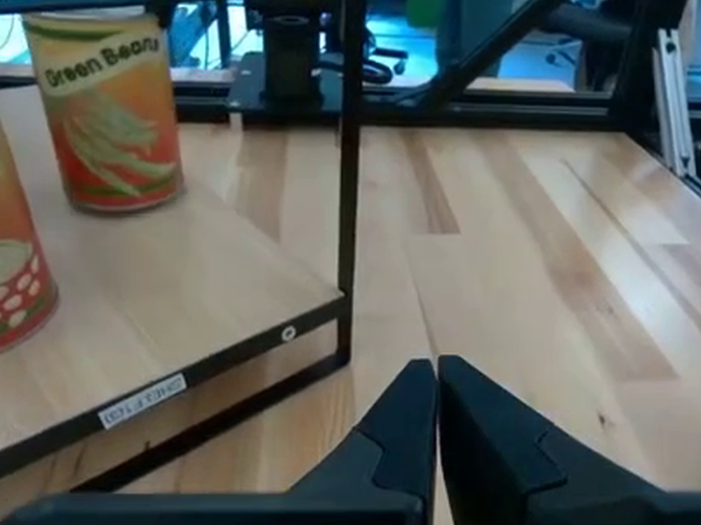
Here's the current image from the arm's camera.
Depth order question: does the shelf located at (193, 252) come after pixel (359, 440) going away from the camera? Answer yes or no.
Yes
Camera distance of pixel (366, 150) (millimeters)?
535 millimeters
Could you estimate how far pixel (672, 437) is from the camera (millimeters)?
261 millimeters
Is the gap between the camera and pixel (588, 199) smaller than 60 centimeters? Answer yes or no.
Yes
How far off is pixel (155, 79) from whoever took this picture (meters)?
0.300 meters
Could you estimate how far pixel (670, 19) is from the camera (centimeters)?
53.9 centimeters
